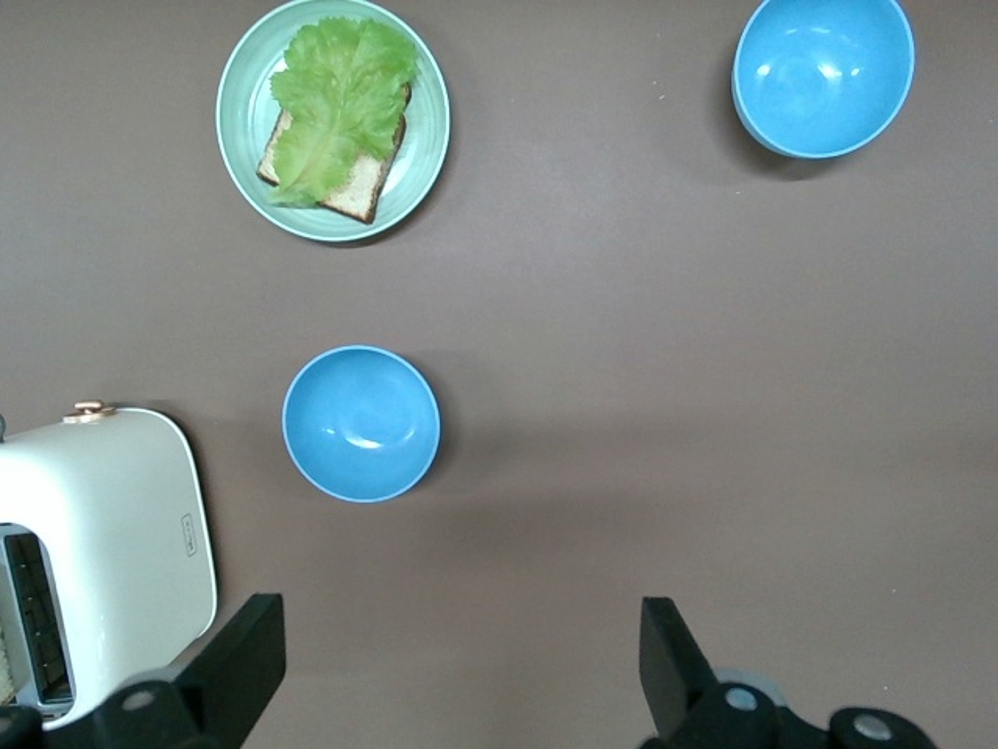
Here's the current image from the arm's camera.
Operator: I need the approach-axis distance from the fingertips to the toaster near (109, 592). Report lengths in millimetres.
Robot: 261 mm
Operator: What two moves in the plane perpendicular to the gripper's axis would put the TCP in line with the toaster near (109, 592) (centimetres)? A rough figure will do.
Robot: left: 28 cm, then down: 11 cm
